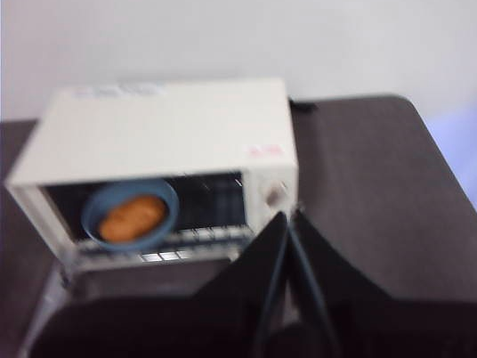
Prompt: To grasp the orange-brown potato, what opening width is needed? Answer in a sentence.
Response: That'd be about 2.0 inches.

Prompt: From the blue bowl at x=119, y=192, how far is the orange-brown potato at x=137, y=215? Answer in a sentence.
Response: It's about 2.2 inches.

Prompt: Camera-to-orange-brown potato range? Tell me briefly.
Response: 21.0 inches from the camera.

